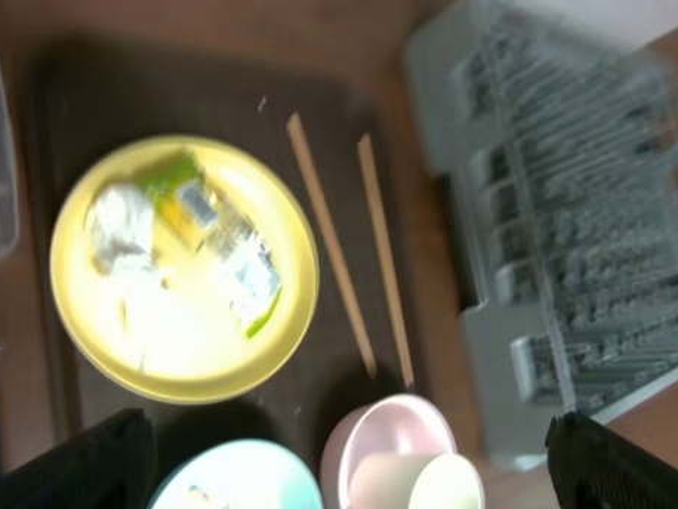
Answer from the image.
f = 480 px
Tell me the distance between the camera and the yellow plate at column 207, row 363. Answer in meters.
0.343
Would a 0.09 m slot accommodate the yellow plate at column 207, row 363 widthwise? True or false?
false
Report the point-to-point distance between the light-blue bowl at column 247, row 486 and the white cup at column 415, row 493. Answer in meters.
0.117
